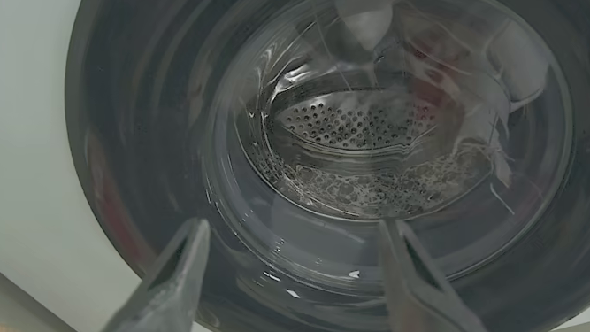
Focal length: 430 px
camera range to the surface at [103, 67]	33.5 cm.
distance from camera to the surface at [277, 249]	43.0 cm.
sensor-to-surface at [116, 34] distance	32.0 cm.
